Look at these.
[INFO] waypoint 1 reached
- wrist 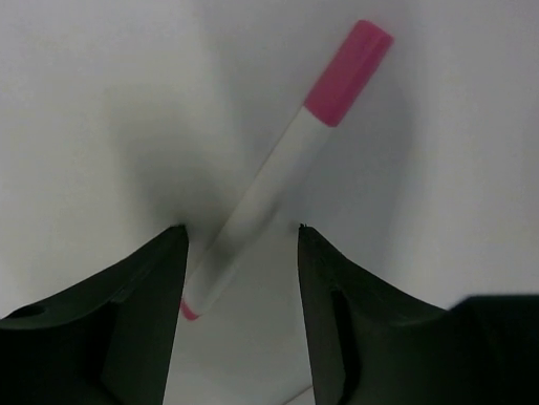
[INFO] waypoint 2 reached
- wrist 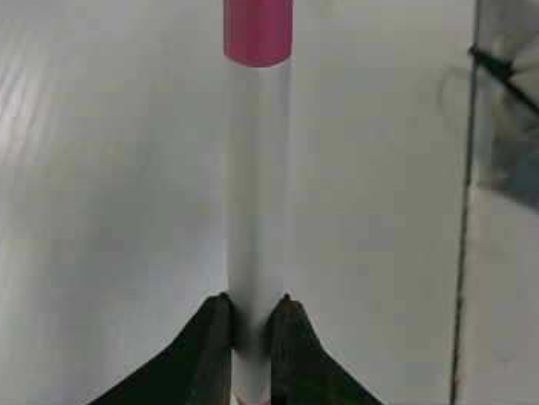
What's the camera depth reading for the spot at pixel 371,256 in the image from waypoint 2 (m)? 0.384 m
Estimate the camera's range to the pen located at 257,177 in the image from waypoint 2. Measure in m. 0.121 m
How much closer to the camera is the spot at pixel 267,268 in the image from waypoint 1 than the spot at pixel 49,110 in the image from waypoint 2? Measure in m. 0.144 m
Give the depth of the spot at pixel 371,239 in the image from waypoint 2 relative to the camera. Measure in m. 0.387 m
